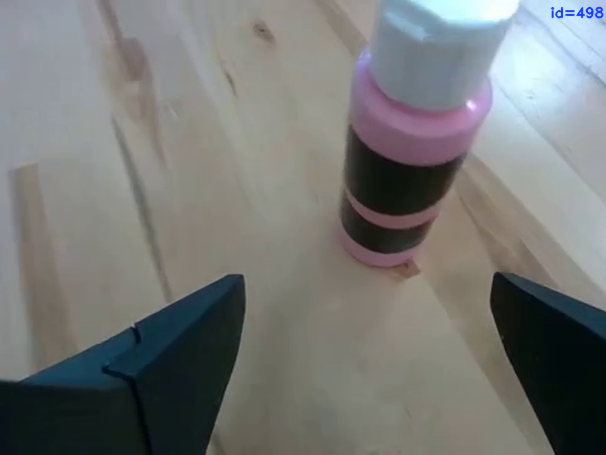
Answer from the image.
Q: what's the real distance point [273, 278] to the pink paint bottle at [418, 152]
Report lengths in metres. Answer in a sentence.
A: The direct distance between point [273, 278] and the pink paint bottle at [418, 152] works out to 0.078 meters.
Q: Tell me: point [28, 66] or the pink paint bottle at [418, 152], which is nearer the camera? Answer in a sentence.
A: When point [28, 66] and the pink paint bottle at [418, 152] are compared by distance to the camera, the closer is the pink paint bottle at [418, 152].
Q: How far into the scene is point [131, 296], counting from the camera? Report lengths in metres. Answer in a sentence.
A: The distance from the camera to point [131, 296] comes out to 0.150 meters.
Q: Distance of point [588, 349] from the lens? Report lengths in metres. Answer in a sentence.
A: From the viewpoint of this photo, point [588, 349] is 0.068 meters away.
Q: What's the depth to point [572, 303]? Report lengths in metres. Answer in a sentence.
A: Looking through the camera, point [572, 303] is about 0.080 meters away.
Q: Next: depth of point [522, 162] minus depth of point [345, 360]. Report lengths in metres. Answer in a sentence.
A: In this image, point [522, 162] is behind point [345, 360] by roughly 0.038 meters.
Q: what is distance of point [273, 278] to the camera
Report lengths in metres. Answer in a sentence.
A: From the lens, point [273, 278] is about 0.152 meters away.
